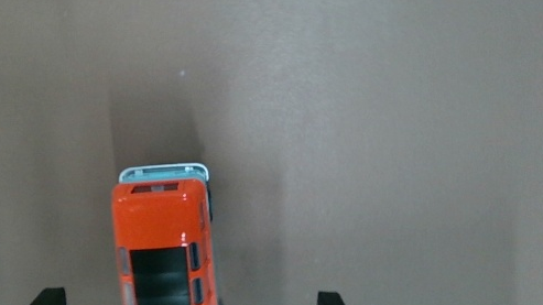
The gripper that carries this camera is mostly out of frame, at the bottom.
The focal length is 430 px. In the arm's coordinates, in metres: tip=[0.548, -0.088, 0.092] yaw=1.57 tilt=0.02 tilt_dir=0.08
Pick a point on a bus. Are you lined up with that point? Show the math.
Bus: pixel (169, 285)
Spot straight below the gripper: (200, 264)
Error right in the image ≈ -0.014 m
Error up in the image ≈ -0.008 m
Image right, in the arm's axes = (cos(yaw), sin(yaw)) = (cos(1.57), sin(1.57)) = (0.001, 1.000)
Image up, in the arm's axes = (-sin(yaw), cos(yaw)) = (-1.000, 0.001)
Move = error right × image right + error up × image up = -0.014 × (0.001, 1.000) + (-0.008) × (-1.000, 0.001) = (0.008, -0.014) m
New position = tip + move = (0.548, -0.088) + (0.008, -0.014) = (0.556, -0.102) m
Distance to move = √(0.008² + (-0.014)²) = 0.016 m
Lined up (within 0.02 m)? 0.016 < 0.02, so yes
